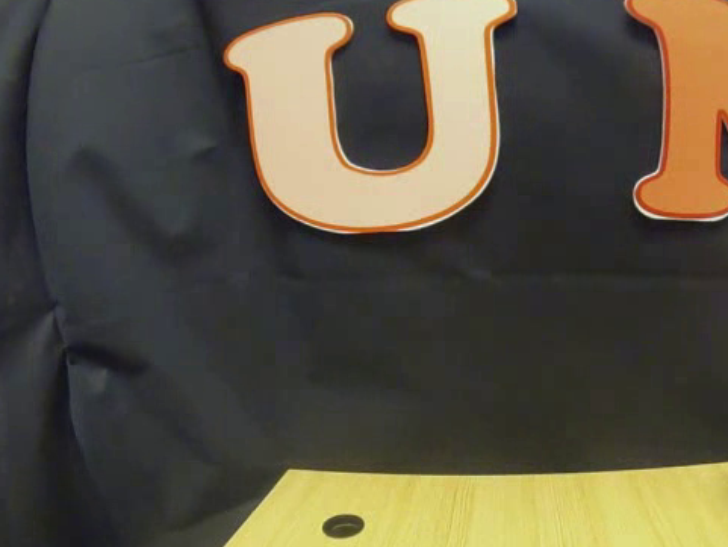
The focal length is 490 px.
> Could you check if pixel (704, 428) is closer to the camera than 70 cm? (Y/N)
Y.
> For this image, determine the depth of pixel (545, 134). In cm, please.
Around 42.5 cm.
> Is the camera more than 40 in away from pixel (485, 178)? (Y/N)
N.
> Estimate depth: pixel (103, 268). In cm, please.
Around 50.8 cm.
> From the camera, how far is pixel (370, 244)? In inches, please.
Around 19.9 in.
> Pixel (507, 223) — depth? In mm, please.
Around 457 mm.
